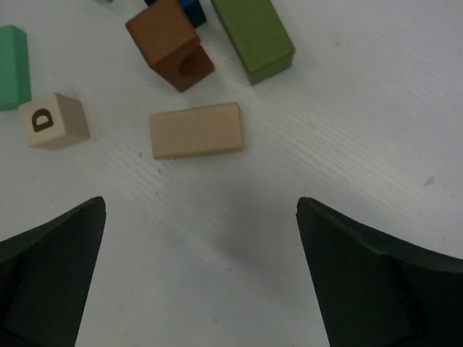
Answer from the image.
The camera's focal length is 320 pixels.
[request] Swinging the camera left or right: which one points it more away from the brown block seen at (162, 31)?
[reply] Right.
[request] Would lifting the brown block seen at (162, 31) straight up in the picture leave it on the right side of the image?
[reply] No.
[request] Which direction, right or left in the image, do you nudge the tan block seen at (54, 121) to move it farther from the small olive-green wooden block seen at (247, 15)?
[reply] Left.
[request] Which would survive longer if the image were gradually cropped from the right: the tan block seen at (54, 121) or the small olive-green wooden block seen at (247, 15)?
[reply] The tan block.
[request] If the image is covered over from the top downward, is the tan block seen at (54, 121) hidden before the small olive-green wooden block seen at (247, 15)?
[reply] No.
